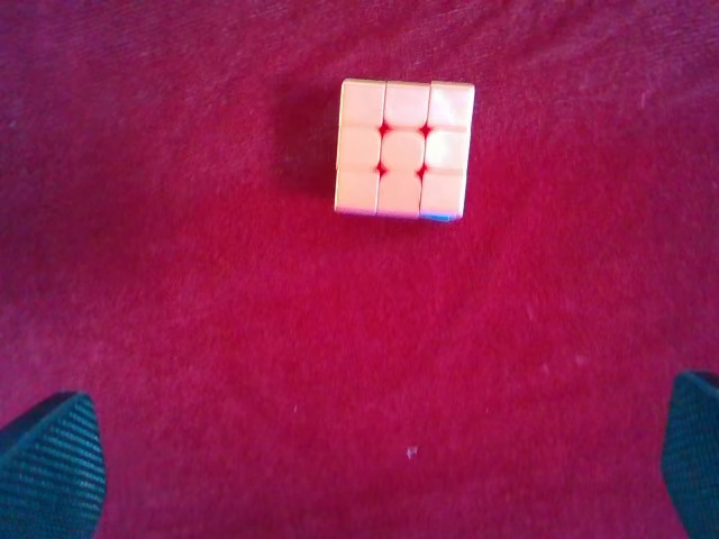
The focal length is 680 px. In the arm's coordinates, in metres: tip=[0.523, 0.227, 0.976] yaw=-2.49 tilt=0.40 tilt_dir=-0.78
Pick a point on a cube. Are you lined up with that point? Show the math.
Cube: pixel (403, 149)
Spot straight below the gripper: (396, 313)
Gap right in the picture ≈ 0.006 m
Gap up in the picture ≈ 0.075 m
Picture right, in the arm's axes = (cos(yaw), sin(yaw)) = (cos(-2.49), sin(-2.49)) = (-0.795, -0.606)
Picture up, in the arm's axes = (-sin(yaw), cos(yaw)) = (0.606, -0.795)
Move = gap right × picture right + gap up × picture up = 0.006 × (-0.795, -0.606) + 0.075 × (0.606, -0.795) = (0.041, -0.063) m
Goal = tip + move = (0.523, 0.227) + (0.041, -0.063) = (0.564, 0.164) m
Distance to move = √(0.041² + (-0.063)²) = 0.075 m
Lined up (within 0.02 m)? 0.075 ≥ 0.02, so no
